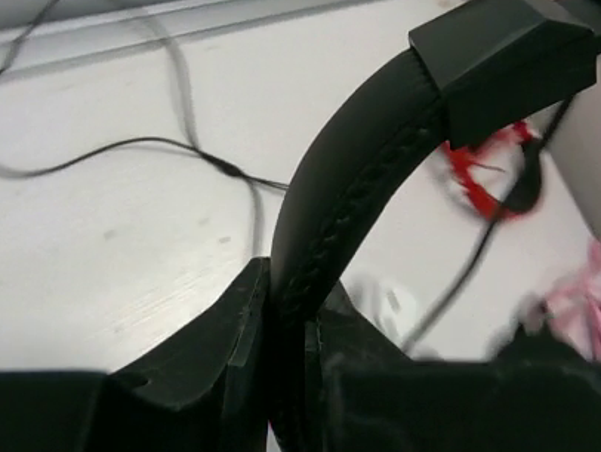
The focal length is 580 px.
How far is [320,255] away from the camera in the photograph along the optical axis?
0.334ft

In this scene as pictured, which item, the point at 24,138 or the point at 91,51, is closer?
the point at 24,138

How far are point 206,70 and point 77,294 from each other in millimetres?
267

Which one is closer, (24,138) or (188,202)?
(24,138)

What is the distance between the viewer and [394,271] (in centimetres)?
65.1

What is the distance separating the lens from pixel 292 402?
0.366 feet

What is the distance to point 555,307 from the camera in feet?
2.468

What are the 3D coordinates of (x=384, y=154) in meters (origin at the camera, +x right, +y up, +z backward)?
(0.013, 0.011, -0.091)

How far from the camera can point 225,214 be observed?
57.6 centimetres

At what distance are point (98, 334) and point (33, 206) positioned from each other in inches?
4.79

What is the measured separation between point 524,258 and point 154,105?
50.3 centimetres

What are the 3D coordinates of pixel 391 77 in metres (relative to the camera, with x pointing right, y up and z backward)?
(0.015, 0.025, -0.096)

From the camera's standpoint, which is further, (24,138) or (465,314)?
(465,314)

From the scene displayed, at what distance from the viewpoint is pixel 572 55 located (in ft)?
0.275

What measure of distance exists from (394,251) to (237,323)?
0.571m

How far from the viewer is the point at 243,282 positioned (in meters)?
0.127

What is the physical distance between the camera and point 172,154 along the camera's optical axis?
0.567 meters

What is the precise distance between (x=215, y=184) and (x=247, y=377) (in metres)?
0.500

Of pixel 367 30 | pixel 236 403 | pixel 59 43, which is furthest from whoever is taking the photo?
pixel 367 30

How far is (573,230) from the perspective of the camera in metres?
0.821

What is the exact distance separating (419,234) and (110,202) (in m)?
0.352

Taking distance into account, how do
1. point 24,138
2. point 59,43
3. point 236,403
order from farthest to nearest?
point 59,43, point 24,138, point 236,403

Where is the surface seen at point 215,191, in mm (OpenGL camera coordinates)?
(-84, 34, -577)
